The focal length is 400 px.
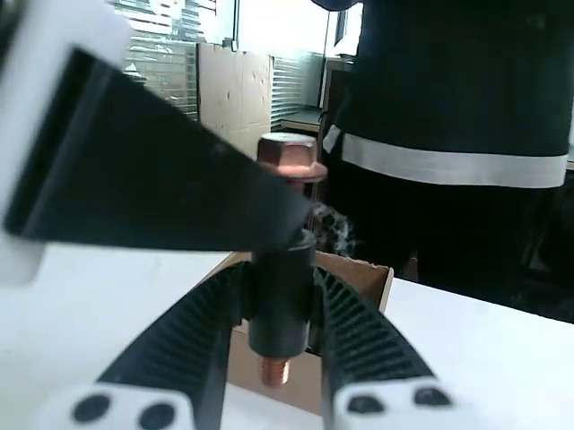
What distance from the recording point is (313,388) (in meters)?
0.280

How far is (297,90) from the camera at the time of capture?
167.9 cm

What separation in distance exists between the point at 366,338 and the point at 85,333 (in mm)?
325

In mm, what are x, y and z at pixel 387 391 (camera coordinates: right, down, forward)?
(18, 34, 78)

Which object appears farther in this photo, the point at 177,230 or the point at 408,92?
the point at 408,92

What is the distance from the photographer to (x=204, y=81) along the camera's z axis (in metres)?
1.074

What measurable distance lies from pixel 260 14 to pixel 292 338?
4.586 ft

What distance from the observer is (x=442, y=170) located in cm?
56.6

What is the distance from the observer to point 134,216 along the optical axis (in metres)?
0.063

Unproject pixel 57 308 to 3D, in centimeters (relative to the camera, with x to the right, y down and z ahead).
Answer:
(-21.8, 8.6, 37.3)

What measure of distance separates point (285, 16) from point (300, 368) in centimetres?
145.9

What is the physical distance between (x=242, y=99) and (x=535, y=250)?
1302mm

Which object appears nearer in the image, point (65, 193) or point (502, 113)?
point (65, 193)

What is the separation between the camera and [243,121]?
1274mm

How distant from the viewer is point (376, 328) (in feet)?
0.329

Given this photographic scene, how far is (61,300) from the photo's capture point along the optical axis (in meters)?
0.385

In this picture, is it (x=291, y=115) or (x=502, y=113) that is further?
(x=291, y=115)

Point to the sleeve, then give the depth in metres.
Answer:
[280, 315], 0.129 metres
